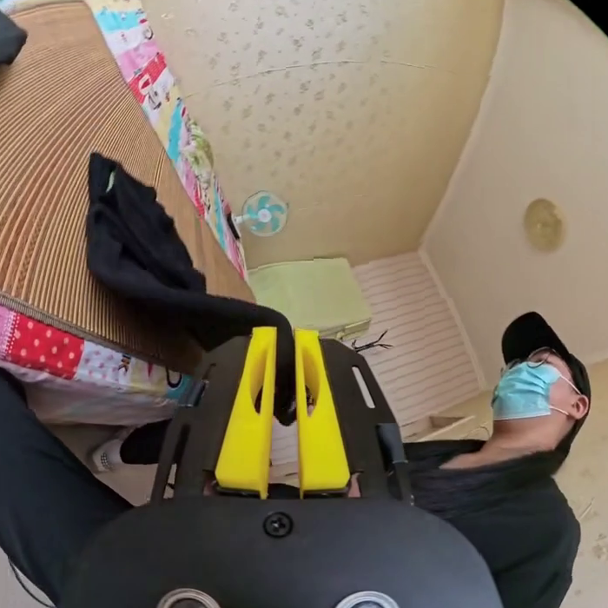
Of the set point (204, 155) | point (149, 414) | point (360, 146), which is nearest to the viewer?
point (149, 414)

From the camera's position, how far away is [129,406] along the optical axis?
44.9 cm

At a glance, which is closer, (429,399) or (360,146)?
(360,146)

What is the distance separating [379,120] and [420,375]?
303.0 cm

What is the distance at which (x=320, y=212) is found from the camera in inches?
98.47

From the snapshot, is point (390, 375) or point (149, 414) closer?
point (149, 414)

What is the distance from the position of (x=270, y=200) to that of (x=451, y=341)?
10.259 feet

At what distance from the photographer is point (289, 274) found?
2.95m

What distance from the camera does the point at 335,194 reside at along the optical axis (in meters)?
2.35

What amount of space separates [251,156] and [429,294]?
3.09 meters

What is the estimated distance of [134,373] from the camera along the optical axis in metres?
0.40

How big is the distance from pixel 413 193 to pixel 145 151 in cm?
282.5

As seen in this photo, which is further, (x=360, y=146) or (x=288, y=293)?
(x=288, y=293)

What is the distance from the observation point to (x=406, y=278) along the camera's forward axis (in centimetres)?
357.5

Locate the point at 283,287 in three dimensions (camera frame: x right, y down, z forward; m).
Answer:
(-0.240, -0.201, 2.879)

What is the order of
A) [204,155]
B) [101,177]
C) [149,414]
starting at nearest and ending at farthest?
1. [101,177]
2. [149,414]
3. [204,155]

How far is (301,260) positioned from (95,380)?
285.6cm

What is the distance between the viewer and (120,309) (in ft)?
1.29

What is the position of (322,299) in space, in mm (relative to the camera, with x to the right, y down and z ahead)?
(222, -58, 2894)

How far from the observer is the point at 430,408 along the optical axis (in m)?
2.88

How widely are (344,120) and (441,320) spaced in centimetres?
296.7

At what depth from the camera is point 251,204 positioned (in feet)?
6.47

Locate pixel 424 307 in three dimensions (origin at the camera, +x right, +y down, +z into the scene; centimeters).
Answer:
(180.4, 2.7, 342.8)
